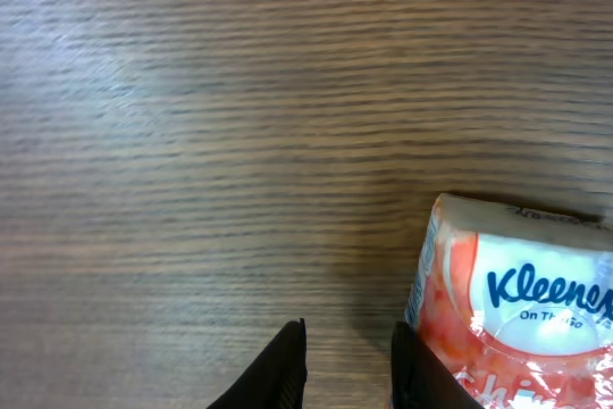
The horizontal offset in the image from the tool tip to the pink pack is forty-two millimetres to the right.
The distance between the lens and the pink pack is seventy-seven millimetres.
